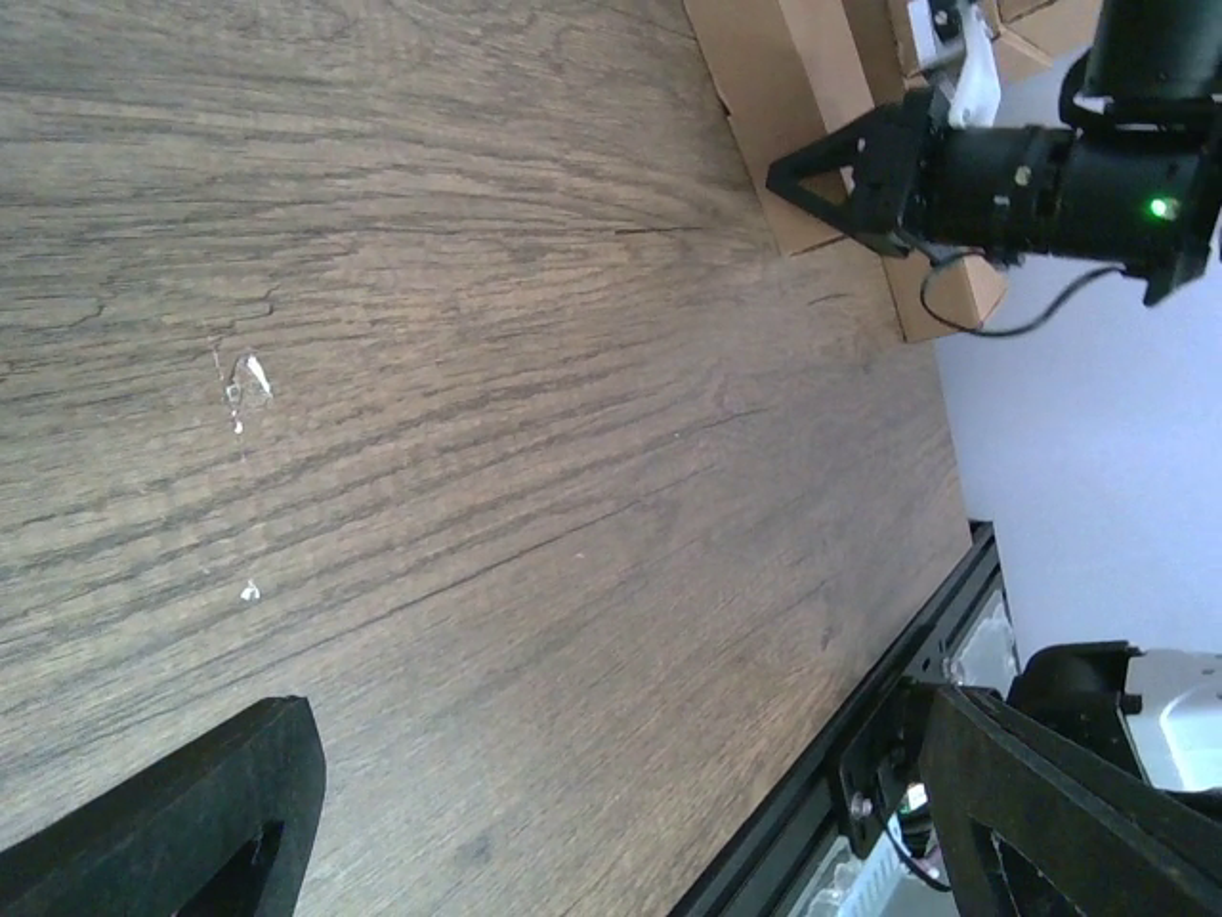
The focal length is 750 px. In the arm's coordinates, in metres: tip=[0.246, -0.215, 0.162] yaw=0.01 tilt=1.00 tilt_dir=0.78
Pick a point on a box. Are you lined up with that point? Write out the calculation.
Box: pixel (787, 65)
Where the gripper would land if it went straight down: (187, 674)
Offset right in the picture ~ 0.266 m
Offset up in the picture ~ 0.319 m
Picture right, in the arm's axes = (cos(yaw), sin(yaw)) = (cos(0.01), sin(0.01)) = (1.000, 0.010)
Picture up, in the arm's axes = (-sin(yaw), cos(yaw)) = (-0.010, 1.000)
Move = offset right * picture right + offset up * picture up = 0.266 * (1.000, 0.010) + 0.319 * (-0.010, 1.000) = (0.263, 0.322) m
New position = tip + move = (0.246, -0.215) + (0.263, 0.322) = (0.509, 0.107) m
Distance to move = sqrt(0.263**2 + 0.322**2) = 0.416 m
Lined up (within 0.02 m)? 0.416 >= 0.02, so no
